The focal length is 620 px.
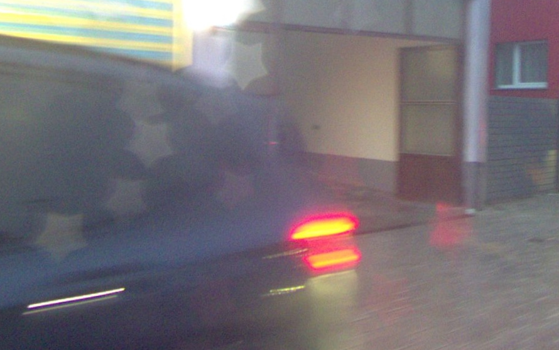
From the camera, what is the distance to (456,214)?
9642 millimetres

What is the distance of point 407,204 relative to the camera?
33.7 ft

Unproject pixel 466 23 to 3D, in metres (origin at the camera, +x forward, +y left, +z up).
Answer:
(10.08, -3.05, 2.37)

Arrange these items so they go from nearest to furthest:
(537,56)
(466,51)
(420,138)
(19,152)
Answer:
(19,152)
(466,51)
(420,138)
(537,56)

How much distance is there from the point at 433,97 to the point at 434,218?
228cm

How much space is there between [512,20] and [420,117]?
7.00m

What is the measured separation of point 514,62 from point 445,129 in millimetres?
7578

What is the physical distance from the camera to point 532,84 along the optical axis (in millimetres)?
16023

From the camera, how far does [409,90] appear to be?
1095 centimetres

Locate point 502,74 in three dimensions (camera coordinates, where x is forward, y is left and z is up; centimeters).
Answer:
(1674, -598, 261)

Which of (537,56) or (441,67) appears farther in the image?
(537,56)

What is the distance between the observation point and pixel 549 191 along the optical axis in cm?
1255

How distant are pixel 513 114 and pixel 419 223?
3.93 m

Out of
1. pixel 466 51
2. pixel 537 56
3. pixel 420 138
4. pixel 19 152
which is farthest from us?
pixel 537 56

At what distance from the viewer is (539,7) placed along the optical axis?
15.5m

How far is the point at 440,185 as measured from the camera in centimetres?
1060

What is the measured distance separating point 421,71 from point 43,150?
9.85 meters

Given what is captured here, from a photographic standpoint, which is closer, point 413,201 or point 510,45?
point 413,201

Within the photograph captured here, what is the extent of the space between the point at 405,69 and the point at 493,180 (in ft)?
7.94

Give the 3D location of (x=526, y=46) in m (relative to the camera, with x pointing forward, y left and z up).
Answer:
(16.76, -6.64, 3.34)

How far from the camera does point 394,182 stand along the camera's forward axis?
11879mm

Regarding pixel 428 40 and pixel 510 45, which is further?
pixel 510 45

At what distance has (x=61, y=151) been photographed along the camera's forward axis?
170cm
